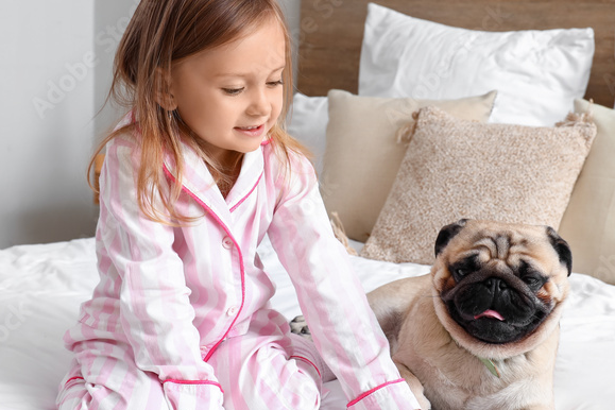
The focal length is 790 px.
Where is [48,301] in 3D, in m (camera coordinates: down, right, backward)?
(0.16, -0.44, -1.38)

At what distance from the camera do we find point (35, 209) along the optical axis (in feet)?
10.5

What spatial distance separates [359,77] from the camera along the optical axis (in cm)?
243

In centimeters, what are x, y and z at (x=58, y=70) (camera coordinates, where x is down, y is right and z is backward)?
(-53, -98, -325)

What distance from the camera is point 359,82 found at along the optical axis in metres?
2.40

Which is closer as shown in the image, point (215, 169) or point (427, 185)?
point (215, 169)

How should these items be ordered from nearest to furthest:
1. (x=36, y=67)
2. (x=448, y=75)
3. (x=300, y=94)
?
(x=448, y=75) < (x=300, y=94) < (x=36, y=67)

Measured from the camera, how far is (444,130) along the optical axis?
169 centimetres

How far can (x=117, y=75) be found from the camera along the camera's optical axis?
3.41 ft

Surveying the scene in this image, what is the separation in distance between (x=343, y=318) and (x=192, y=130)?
0.31 meters

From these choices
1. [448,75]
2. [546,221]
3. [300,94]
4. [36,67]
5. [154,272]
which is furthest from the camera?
[36,67]

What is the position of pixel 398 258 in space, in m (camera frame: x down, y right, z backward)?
(0.11, 0.19, -1.65)

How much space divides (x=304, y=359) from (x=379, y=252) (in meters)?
0.67

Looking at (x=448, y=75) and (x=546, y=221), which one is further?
(x=448, y=75)

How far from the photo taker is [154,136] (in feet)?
3.16

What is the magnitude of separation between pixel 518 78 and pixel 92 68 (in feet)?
6.60

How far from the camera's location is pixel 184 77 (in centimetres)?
97

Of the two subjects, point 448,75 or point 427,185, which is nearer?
point 427,185

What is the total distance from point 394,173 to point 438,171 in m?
0.21

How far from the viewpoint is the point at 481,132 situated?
1.66 m

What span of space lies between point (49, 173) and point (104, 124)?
0.39 m

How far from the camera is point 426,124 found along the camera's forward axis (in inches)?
68.1

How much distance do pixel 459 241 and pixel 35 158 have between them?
252 cm
